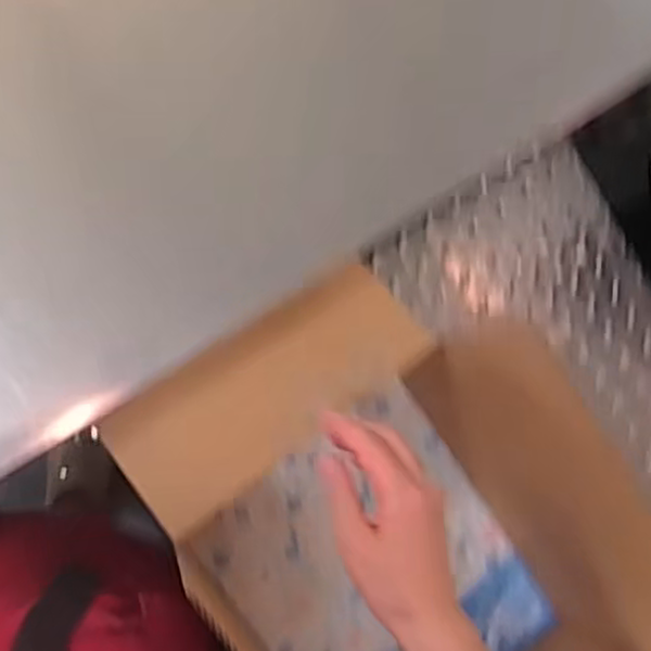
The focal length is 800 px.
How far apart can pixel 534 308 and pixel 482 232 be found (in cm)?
11.3

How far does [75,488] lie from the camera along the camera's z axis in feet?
4.026

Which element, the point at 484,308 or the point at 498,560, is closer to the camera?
the point at 498,560

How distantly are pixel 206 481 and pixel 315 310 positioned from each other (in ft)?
0.519

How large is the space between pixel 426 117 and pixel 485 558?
7.429 ft

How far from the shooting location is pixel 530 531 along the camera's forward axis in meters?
0.745

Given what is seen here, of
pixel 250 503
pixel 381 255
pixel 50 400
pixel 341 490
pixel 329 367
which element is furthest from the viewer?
pixel 381 255

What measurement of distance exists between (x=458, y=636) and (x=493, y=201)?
0.645 meters

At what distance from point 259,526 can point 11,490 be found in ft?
2.306

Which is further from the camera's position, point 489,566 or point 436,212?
point 436,212

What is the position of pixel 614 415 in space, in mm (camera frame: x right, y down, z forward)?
(366, 117, 1033)

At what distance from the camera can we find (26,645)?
0.446 metres

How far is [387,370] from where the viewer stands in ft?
2.153

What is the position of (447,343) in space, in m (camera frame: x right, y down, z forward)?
(0.096, 0.016, 0.641)

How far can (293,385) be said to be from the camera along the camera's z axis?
24.89 inches

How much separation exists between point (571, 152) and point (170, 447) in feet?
2.215

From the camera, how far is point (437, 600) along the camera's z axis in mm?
462

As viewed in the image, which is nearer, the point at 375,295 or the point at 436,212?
the point at 375,295

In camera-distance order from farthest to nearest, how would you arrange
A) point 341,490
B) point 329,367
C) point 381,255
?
1. point 381,255
2. point 329,367
3. point 341,490

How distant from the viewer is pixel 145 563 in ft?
2.134

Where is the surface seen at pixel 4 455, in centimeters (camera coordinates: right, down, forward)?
(-23.3, 9.4, 55.9)

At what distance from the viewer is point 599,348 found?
3.416 ft

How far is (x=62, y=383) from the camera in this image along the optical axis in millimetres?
577
